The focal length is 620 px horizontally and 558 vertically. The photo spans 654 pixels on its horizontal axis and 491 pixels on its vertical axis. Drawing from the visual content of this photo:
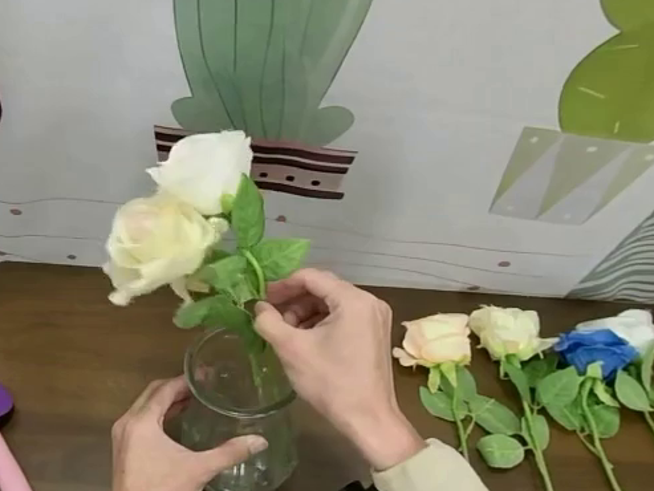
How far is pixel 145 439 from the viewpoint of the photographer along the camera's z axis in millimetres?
440

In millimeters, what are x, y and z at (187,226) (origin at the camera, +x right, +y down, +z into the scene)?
(-87, -14, 383)

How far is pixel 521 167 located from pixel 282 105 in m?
0.234

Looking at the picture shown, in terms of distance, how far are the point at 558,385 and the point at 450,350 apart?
0.375 feet

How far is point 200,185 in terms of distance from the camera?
391 millimetres

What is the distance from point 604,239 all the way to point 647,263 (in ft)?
0.266

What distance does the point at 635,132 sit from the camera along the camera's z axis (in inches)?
23.05

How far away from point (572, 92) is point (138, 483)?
1.582 ft

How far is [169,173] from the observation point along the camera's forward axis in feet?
1.286

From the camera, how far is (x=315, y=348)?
40.3cm

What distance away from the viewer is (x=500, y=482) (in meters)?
0.612

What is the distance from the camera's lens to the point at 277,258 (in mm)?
440

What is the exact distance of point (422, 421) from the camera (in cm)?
65.5

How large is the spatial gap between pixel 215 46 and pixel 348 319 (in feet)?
0.884

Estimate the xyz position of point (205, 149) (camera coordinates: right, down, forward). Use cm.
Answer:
(-7.8, -6.8, 39.3)

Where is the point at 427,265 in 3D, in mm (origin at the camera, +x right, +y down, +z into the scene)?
(111, 26, 738)

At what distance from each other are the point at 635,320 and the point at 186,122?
50.8cm

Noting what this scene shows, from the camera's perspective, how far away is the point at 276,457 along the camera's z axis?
550 millimetres
